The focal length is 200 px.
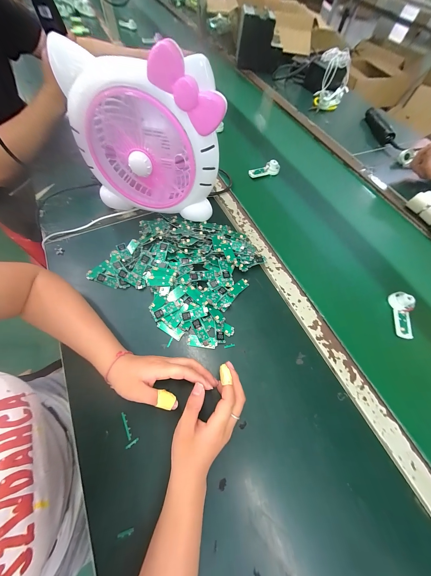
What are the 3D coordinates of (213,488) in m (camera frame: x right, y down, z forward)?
(-0.007, 0.559, 0.558)

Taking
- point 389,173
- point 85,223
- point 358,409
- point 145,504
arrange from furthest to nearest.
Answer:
1. point 389,173
2. point 85,223
3. point 358,409
4. point 145,504

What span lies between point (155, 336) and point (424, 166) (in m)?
0.818

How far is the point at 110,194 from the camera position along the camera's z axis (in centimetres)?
43.7

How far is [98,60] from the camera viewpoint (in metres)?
0.283

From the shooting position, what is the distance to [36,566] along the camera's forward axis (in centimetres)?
16.9

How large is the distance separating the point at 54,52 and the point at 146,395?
1.620ft

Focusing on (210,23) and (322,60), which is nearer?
(322,60)

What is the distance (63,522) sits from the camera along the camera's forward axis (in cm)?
31.1

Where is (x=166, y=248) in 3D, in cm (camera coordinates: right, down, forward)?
(-10.0, -8.0, 40.4)

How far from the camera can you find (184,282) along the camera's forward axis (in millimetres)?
376

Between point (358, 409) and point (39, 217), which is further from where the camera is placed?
point (39, 217)

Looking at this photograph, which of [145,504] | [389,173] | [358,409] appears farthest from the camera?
[389,173]

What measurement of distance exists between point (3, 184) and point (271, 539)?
1087mm

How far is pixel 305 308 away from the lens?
1.282ft

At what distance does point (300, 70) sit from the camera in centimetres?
83.8

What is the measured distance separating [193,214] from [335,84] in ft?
3.289

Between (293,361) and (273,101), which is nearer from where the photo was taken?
(293,361)

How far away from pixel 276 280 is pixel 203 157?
0.267 meters

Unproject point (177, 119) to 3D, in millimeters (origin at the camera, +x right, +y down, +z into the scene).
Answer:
(-58, -260, 308)

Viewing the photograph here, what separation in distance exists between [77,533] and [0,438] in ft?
0.987

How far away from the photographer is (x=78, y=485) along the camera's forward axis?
334 millimetres

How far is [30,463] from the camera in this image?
0.630 feet
